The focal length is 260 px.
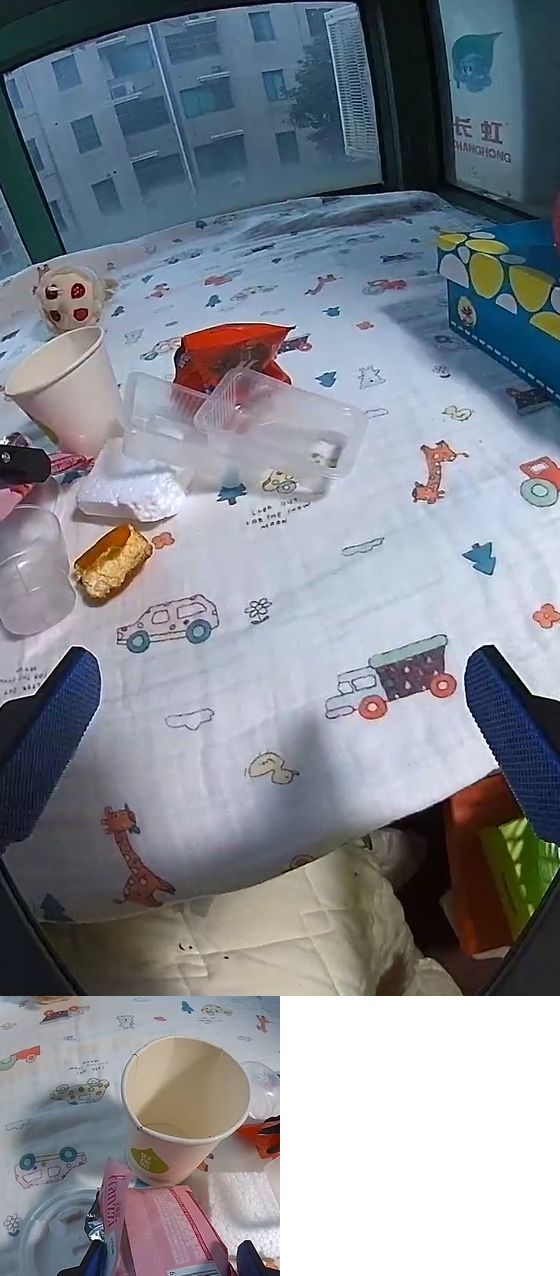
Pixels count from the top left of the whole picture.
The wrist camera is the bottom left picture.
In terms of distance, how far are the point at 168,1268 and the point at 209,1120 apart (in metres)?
0.096

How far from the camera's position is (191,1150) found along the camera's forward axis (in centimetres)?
12.0

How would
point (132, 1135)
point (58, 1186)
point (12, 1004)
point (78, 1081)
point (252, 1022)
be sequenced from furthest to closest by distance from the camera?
point (252, 1022)
point (12, 1004)
point (78, 1081)
point (58, 1186)
point (132, 1135)

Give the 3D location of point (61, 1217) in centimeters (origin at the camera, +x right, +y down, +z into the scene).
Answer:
(-4.8, 4.7, 14.8)

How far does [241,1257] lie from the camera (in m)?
0.098

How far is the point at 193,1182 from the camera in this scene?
0.621ft

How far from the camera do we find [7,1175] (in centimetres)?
17.6

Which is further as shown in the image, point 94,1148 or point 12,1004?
point 12,1004

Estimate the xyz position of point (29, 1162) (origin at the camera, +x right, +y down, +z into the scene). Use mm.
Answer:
(-82, 17, 183)

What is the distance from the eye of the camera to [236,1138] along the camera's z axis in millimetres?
216

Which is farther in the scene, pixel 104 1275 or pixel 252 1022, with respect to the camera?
pixel 252 1022

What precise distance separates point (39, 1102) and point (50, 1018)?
13.0cm

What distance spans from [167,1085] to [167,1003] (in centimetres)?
21.0

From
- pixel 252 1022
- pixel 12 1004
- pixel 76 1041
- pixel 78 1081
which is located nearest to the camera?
pixel 78 1081

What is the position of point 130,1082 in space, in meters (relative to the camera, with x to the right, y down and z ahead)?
(-0.005, -0.026, 0.128)

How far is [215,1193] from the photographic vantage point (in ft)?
0.529

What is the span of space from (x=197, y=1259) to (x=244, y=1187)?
7.6 cm

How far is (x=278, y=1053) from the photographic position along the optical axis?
0.982ft

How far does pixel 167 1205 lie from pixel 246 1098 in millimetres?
71

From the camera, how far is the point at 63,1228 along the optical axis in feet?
0.472

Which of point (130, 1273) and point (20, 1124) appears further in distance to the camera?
point (20, 1124)

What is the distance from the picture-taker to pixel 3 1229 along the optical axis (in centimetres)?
15.5

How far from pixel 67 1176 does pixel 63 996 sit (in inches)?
9.26
